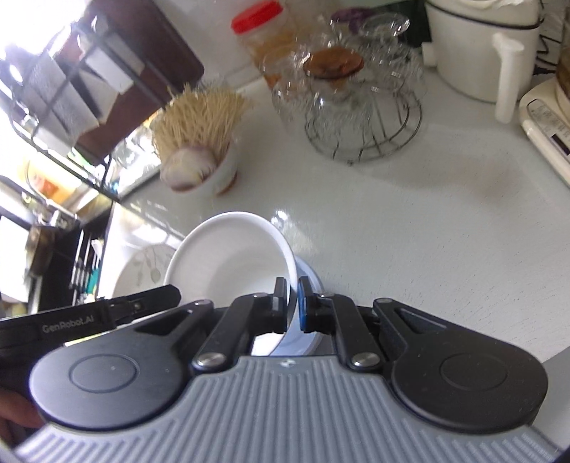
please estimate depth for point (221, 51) approx. 440 mm
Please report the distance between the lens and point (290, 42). approx. 366 mm
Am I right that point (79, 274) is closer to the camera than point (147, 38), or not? no
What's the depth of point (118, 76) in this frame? approx. 307 mm
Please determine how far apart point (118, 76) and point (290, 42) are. approx. 288 mm
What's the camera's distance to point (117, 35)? approx. 283 mm
